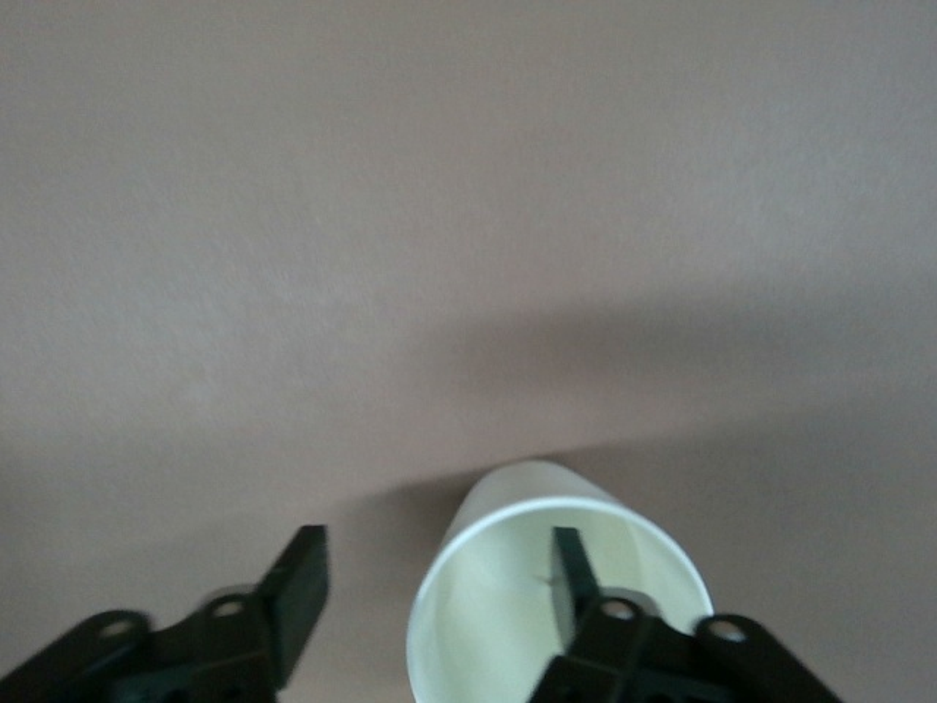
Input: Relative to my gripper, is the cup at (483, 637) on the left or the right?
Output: right
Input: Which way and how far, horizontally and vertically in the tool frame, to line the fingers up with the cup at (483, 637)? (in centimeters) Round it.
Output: 1 right, 4 down
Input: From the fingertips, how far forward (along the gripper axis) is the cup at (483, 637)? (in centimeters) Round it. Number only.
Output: 3
